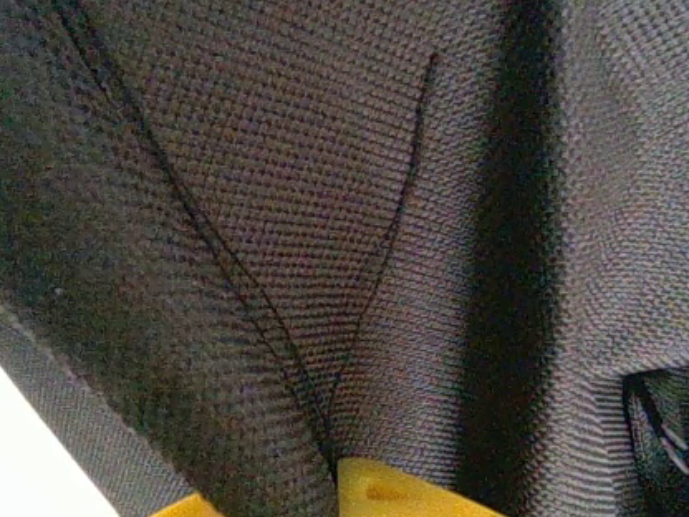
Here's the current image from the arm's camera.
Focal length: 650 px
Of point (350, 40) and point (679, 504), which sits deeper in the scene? Point (679, 504), it's more distant.
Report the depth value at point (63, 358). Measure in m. Point (63, 358) sits about 0.063 metres away.
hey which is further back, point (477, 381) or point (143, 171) Point (477, 381), I'd say.
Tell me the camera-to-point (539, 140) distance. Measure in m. About 0.093 metres.
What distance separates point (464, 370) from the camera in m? About 0.106 metres.
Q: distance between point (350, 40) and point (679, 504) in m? I'd say 0.102 metres.
